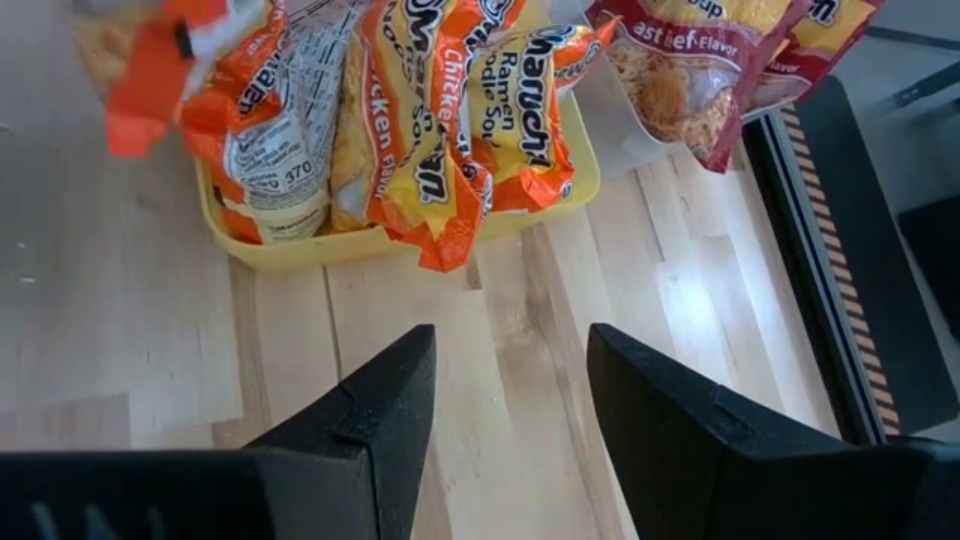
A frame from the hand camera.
In this photo, the way the red-and-yellow Maruchan packet located at 528,66 must go, left or right, to reach the yellow tray located at 332,248 is left.
The vertical direction in the picture that takes the yellow tray located at 332,248 to the red-and-yellow Maruchan packet located at 528,66 is up.
